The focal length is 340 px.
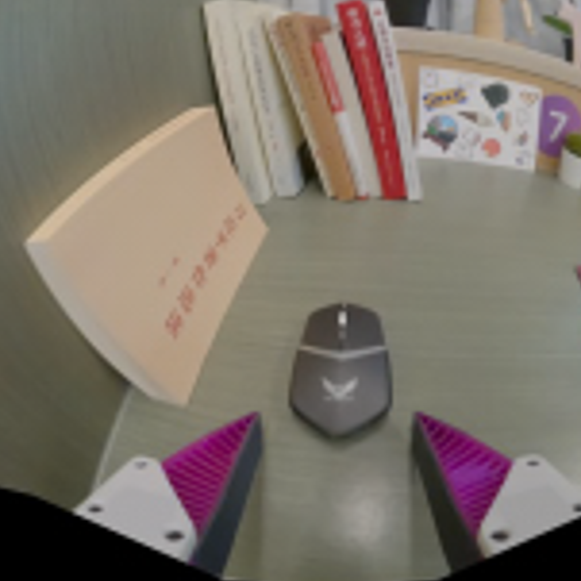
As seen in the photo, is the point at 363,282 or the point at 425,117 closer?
the point at 363,282

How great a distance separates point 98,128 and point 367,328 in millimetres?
238

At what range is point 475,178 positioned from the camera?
420 millimetres

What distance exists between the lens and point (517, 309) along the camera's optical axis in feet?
0.80

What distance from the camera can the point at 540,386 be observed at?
0.619ft

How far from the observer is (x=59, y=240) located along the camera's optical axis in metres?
0.15

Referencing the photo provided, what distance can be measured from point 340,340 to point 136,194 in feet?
0.55

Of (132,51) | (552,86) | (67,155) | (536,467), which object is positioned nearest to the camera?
(536,467)

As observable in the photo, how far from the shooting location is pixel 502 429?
0.576 feet

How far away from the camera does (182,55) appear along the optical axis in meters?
0.25

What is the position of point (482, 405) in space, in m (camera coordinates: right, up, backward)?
(0.128, -0.080, -0.192)

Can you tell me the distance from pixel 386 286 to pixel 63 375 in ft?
0.88

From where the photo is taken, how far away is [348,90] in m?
0.31

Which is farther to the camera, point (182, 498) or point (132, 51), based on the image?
point (132, 51)

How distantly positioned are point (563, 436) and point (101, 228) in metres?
0.33

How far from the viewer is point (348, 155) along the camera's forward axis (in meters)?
0.36

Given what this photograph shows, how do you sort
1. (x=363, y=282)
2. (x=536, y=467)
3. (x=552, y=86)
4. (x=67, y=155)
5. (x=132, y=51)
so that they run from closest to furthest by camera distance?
(x=536, y=467), (x=67, y=155), (x=132, y=51), (x=363, y=282), (x=552, y=86)

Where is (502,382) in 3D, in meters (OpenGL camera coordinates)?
(0.149, -0.067, -0.200)

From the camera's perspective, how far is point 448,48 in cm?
36.5

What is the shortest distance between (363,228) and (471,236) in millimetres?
120

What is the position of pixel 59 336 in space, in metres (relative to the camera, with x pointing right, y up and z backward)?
(-0.151, -0.029, -0.177)

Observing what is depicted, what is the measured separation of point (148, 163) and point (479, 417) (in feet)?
0.94

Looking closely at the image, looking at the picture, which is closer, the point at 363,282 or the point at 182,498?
the point at 182,498
